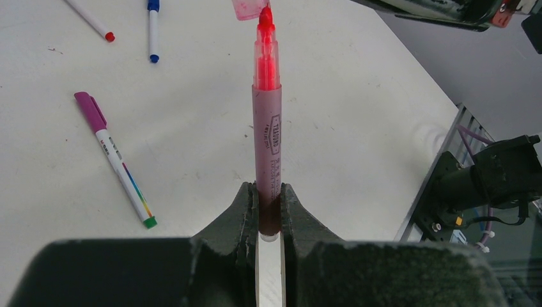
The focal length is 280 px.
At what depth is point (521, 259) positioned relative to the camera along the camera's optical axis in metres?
0.520

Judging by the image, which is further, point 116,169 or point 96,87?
point 96,87

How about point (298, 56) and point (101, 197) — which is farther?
point (298, 56)

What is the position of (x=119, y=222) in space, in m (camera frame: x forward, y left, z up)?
(0.236, 0.133, -0.057)

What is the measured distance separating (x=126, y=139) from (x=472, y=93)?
726 millimetres

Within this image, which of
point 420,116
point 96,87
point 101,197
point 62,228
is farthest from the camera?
point 420,116

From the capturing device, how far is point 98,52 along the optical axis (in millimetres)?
286

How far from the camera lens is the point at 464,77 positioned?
0.635m

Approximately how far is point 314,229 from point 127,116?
254 millimetres

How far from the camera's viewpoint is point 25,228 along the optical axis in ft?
0.677

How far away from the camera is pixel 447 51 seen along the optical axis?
2.058ft

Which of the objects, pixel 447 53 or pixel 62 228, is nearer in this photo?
pixel 62 228

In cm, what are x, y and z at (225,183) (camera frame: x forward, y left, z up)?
(29.5, 5.2, -3.0)

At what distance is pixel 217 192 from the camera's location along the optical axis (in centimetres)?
28.7

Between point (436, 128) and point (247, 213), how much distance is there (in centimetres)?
56.5

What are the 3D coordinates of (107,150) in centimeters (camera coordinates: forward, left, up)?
(24.9, 15.1, 0.5)

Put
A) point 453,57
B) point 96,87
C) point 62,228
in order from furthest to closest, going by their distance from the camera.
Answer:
point 453,57 > point 96,87 > point 62,228

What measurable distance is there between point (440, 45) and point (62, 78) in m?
0.712

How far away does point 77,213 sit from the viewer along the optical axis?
8.84 inches

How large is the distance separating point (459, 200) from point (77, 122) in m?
0.518

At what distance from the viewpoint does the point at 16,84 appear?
0.789ft

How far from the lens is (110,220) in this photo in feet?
0.766

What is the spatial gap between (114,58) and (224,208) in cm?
19.7
